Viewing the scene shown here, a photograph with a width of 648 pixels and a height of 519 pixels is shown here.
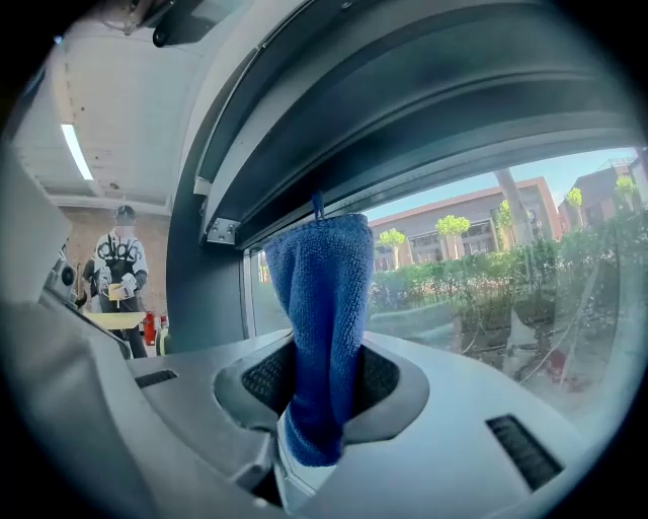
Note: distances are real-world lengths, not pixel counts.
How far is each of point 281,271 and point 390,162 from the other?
9.8cm

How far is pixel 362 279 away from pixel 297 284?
3.3cm

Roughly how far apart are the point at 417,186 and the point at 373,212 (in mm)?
45

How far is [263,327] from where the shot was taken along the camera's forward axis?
235 millimetres

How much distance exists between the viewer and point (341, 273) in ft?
0.233

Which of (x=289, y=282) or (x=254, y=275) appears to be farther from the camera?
(x=254, y=275)

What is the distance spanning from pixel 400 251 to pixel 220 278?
25.0cm

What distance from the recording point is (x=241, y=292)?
23.2 centimetres

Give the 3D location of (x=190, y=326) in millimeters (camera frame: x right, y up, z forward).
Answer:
(-191, -101, 164)

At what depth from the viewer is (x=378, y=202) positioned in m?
0.121

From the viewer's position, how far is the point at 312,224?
0.265 ft

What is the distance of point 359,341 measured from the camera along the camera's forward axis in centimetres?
6.6

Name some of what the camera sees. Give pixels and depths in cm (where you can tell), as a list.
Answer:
- window glass (487, 295)
- person (119, 280)
- blue cloth (322, 325): 7.0 cm

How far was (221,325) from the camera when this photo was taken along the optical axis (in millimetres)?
197

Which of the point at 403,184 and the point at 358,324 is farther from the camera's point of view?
the point at 403,184

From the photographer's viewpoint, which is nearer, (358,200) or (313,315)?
(313,315)

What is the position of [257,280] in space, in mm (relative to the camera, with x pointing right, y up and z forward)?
(-119, -42, 254)

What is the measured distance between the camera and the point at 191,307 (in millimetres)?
171
